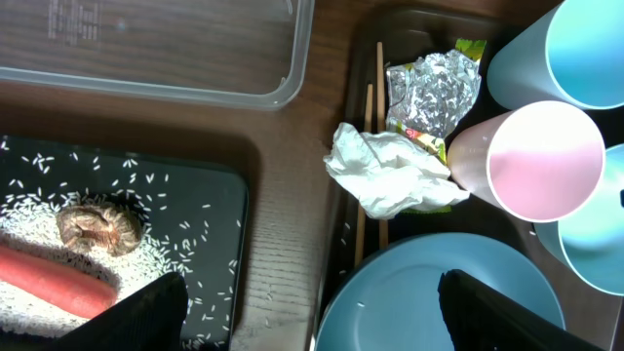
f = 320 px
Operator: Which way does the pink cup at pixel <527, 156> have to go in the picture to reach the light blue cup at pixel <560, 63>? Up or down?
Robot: Up.
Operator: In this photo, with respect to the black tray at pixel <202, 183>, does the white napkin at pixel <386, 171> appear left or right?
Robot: Right.
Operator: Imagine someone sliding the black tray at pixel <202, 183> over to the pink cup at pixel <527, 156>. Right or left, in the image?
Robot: Right.
